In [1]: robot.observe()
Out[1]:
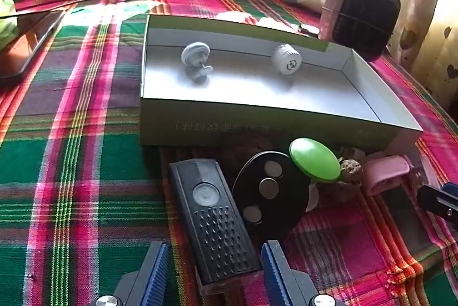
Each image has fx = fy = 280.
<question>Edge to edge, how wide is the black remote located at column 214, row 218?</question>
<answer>0.025 meters</answer>
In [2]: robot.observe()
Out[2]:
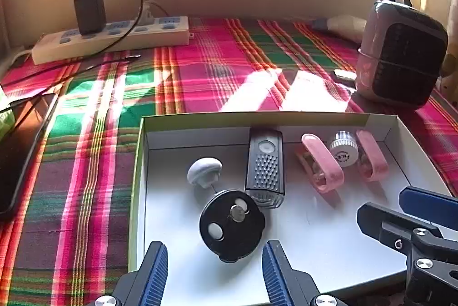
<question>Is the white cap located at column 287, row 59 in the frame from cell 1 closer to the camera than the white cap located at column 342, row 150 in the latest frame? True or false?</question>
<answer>False</answer>
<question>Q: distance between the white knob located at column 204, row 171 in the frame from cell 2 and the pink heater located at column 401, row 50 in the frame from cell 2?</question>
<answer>0.264 meters</answer>
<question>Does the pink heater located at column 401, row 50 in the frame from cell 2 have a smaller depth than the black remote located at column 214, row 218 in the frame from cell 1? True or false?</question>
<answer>False</answer>
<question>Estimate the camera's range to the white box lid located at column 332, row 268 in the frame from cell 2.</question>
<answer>0.168 meters</answer>
